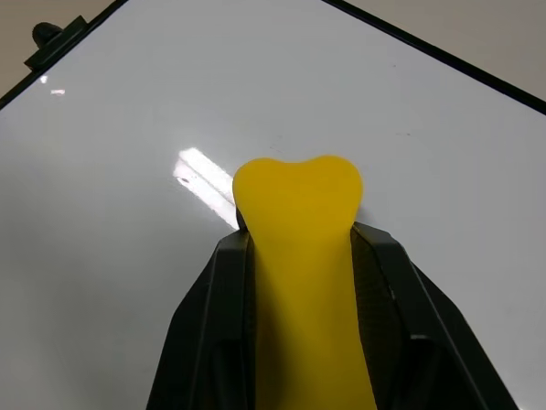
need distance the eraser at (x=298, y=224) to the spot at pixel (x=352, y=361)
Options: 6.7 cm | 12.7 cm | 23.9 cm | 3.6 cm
3.6 cm
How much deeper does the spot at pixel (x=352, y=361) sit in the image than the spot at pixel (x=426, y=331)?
2.5 cm
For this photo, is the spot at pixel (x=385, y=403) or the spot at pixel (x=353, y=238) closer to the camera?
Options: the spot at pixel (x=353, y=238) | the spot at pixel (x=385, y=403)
the spot at pixel (x=385, y=403)
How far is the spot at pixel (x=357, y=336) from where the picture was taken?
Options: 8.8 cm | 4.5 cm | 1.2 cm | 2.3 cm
8.8 cm
